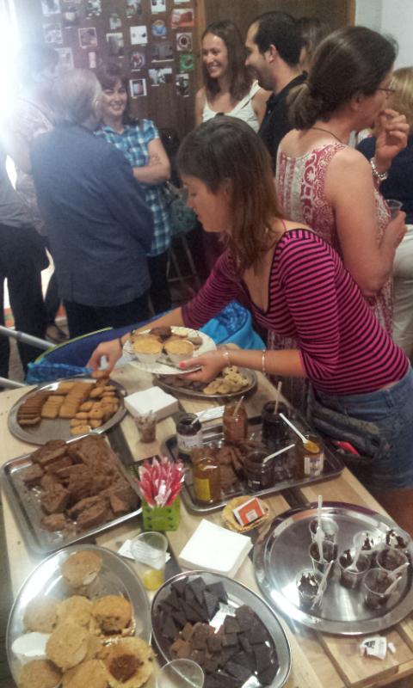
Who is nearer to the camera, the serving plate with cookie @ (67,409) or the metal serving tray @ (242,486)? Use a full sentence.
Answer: Of the serving plate with cookie @ (67,409) and the metal serving tray @ (242,486), the one in front from the camera's view is the metal serving tray.
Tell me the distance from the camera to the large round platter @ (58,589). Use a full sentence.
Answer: The large round platter @ (58,589) has a depth from the camera of 1.8m.
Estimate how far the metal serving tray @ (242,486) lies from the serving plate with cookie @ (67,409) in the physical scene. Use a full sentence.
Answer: As the crow flies, the serving plate with cookie @ (67,409) to the metal serving tray @ (242,486) is 0.6m.
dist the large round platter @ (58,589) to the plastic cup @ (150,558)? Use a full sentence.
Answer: In the real scene, the large round platter @ (58,589) and the plastic cup @ (150,558) are separated by 0.2m, point to point.
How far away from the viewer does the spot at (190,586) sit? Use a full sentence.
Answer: Along the camera's viewing axis, the spot at (190,586) is 1.7m out.
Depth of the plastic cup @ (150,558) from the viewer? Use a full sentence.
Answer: The plastic cup @ (150,558) is at a depth of 1.8m.
